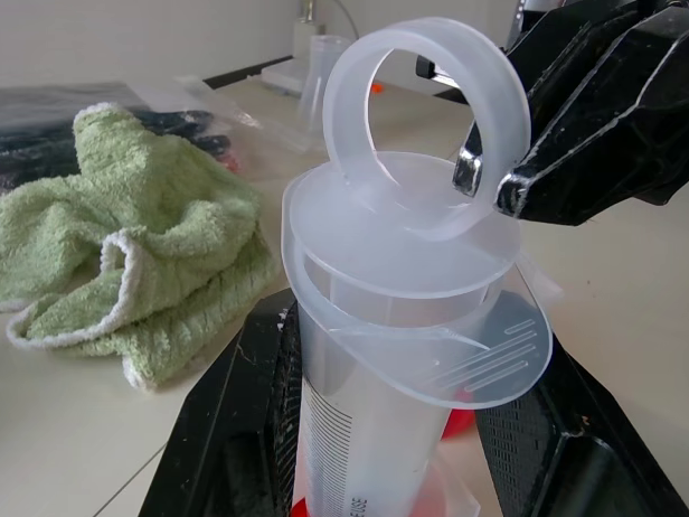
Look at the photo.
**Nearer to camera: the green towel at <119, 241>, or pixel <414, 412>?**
Pixel <414, 412>

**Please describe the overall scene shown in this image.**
Black gripper jaws surround a translucent plastic container with printed markings, while another black gripper reaches in from the upper right to a ring-shaped handle at the top. A crumpled, light green cloth with white edging lies on a pale surface to the left. Plastic bags and another clear vessel can be seen in the background.

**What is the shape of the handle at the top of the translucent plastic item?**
A circular ring.

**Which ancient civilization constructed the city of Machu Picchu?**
Machu Picchu was constructed by the Inca civilization.

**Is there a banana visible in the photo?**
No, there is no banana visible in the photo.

